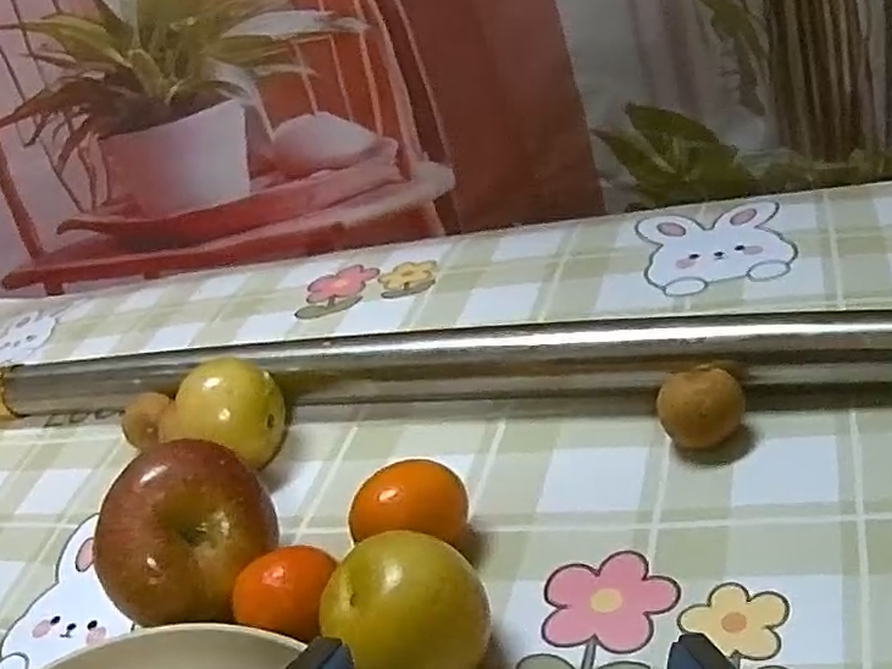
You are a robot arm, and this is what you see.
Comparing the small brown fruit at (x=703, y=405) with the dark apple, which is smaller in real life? The small brown fruit
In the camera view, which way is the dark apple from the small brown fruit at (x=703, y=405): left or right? Left
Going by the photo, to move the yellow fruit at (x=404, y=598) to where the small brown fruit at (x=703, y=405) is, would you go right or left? Right
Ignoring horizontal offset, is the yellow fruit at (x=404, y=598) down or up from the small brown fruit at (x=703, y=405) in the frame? Down
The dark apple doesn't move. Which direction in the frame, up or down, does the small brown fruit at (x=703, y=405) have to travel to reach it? Down
